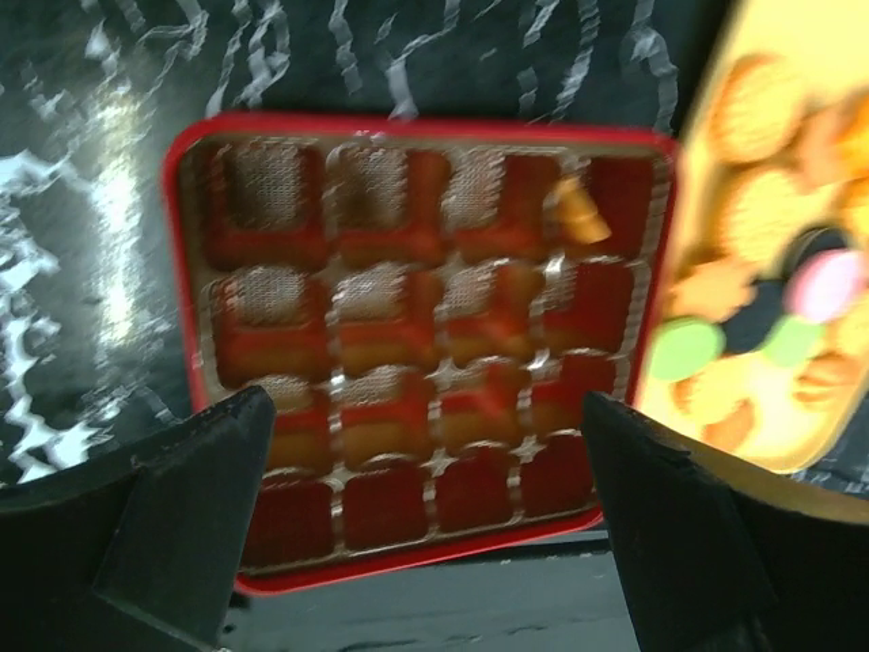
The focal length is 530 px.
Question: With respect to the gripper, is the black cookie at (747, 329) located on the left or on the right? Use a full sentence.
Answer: To reach the black cookie at (747, 329), the hand has to go right.

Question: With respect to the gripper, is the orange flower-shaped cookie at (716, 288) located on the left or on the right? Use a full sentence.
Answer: To reach the orange flower-shaped cookie at (716, 288), the hand has to go right.

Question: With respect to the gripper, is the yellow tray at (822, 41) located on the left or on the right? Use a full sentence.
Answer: To reach the yellow tray at (822, 41), the hand has to go right.

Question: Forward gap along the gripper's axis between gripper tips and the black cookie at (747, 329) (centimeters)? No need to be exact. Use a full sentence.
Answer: To be level with the black cookie at (747, 329), the gripper must still advance 12 cm.

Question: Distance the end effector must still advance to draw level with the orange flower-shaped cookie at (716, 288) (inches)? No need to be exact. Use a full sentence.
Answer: Looking down the gripper's axis, the fingertips are behind the orange flower-shaped cookie at (716, 288) by 5 in.

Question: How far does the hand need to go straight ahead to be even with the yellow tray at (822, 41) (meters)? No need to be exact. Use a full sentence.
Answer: Looking down the gripper's axis, the fingertips are behind the yellow tray at (822, 41) by 0.19 m.

